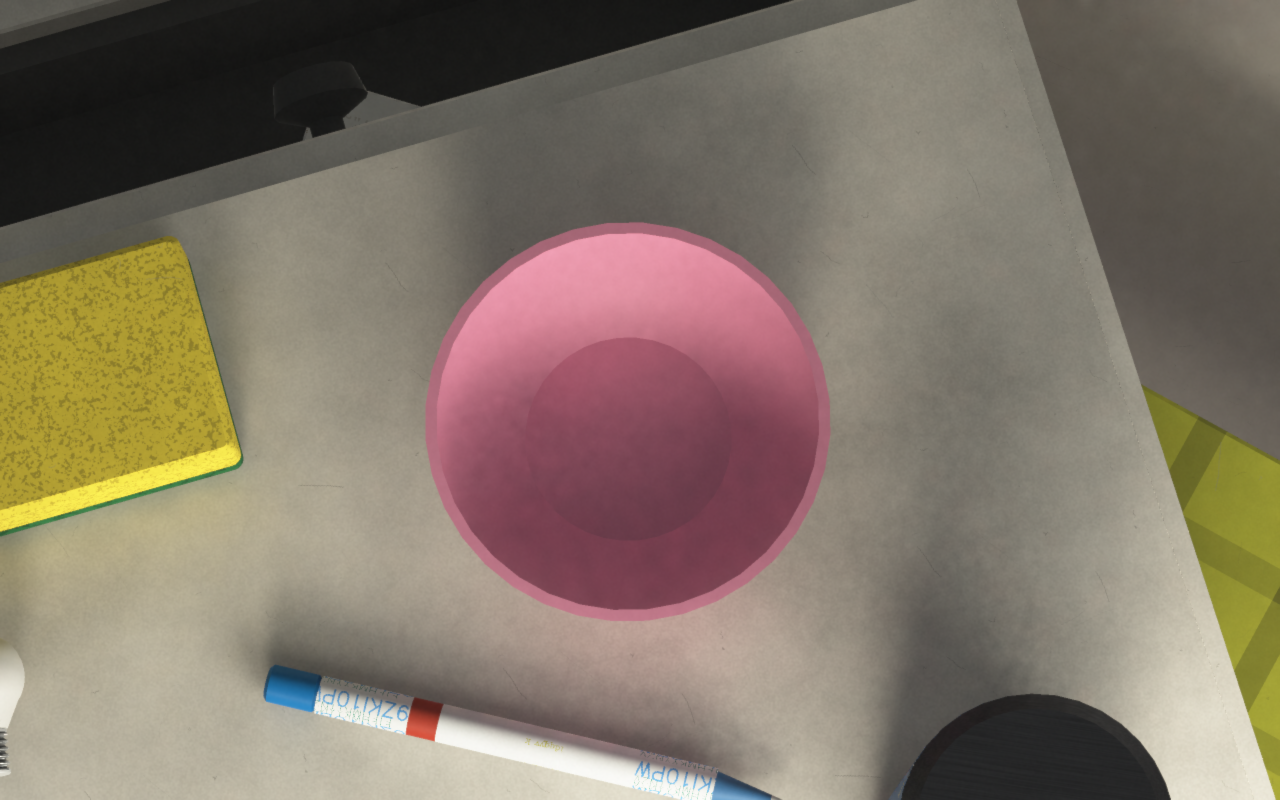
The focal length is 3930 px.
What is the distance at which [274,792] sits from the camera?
1.05 metres

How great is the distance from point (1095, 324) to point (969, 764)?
18.5 cm

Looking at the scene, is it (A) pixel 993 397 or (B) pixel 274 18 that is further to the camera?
(B) pixel 274 18

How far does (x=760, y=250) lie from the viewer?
1.08 metres

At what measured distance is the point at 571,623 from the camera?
3.469ft

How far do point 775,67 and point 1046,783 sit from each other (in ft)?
0.81

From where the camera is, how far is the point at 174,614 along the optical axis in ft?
3.47

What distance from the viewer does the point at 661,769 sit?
1040mm

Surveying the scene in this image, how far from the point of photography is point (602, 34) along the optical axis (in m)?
1.27

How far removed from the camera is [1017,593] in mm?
1058

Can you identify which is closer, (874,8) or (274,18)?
(874,8)

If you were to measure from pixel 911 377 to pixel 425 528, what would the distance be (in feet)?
0.45

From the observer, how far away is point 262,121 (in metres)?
1.26

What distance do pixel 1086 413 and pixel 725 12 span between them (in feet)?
0.85

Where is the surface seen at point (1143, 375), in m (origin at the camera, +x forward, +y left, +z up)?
(2.244, -0.288, 0.014)

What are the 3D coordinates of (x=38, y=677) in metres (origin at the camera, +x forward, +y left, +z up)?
(1.055, 0.162, -0.075)

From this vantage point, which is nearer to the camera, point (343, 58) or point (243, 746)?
point (243, 746)
